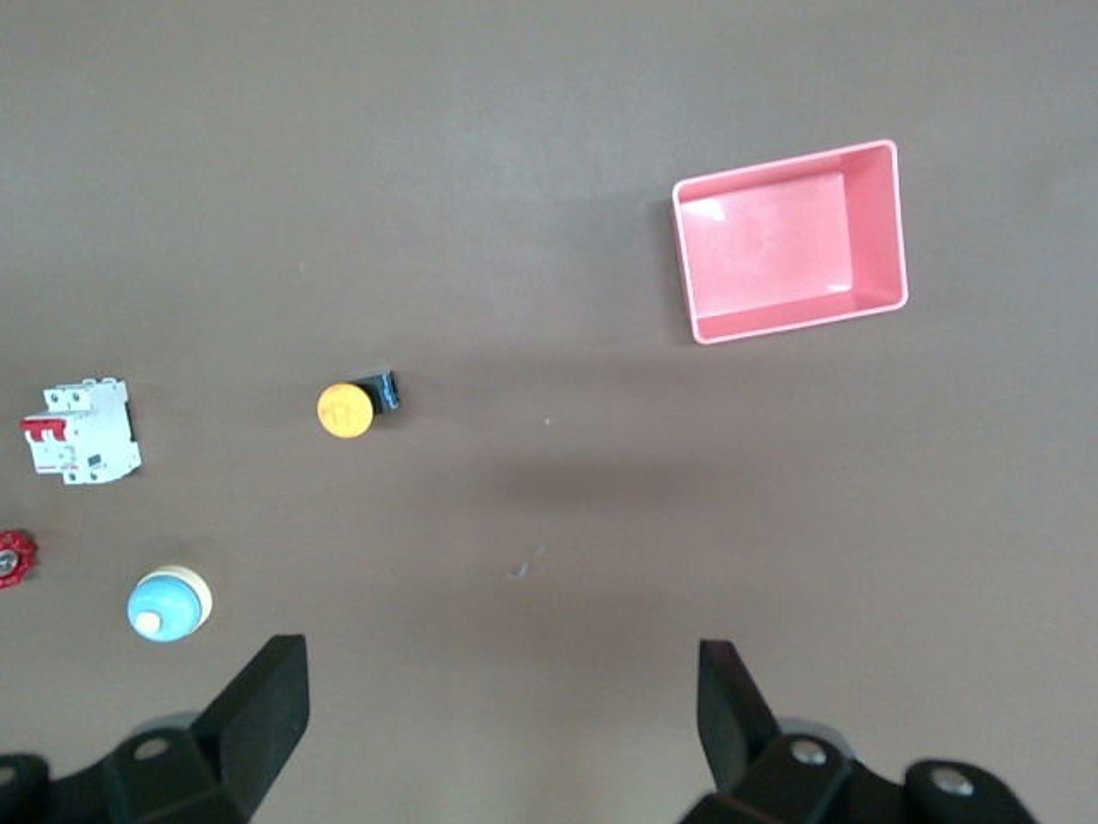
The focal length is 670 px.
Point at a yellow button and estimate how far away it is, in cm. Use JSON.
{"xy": [345, 411], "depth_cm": 46.6}
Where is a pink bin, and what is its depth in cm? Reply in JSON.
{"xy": [791, 244], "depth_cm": 50.2}
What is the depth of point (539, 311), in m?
0.522
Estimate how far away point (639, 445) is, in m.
0.544
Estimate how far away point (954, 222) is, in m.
0.495
